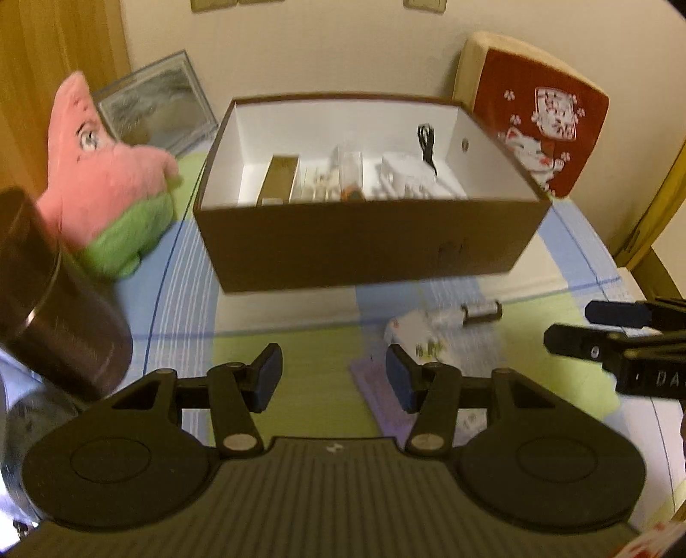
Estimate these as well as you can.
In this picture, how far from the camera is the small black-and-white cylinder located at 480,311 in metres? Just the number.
0.300
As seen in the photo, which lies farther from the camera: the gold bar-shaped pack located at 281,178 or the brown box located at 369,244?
gold bar-shaped pack
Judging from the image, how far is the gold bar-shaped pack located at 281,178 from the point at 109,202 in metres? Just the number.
0.193
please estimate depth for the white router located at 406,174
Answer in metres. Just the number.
0.388
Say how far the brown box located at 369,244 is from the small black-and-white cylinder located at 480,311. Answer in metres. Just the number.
0.134
